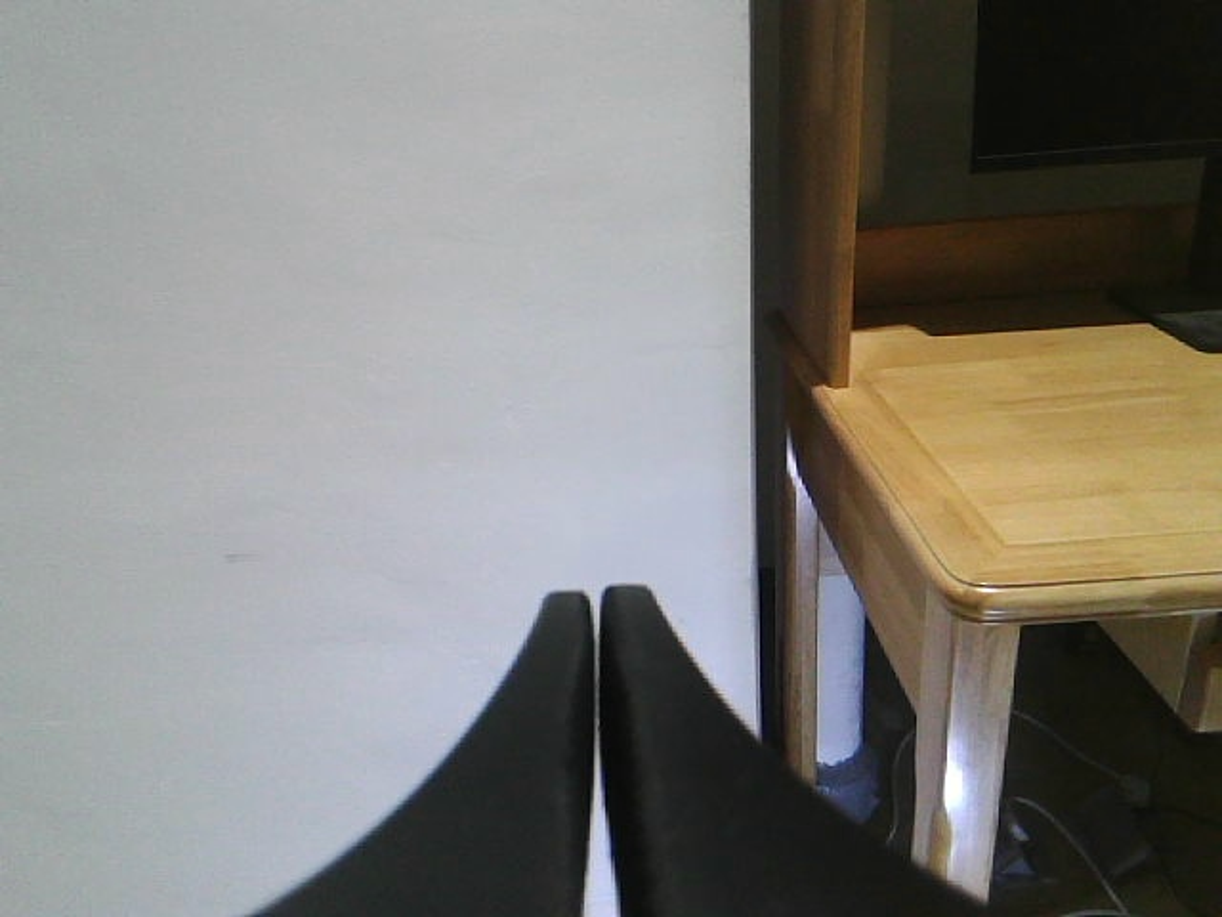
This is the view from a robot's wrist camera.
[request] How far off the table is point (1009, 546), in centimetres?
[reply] 0.0 centimeters
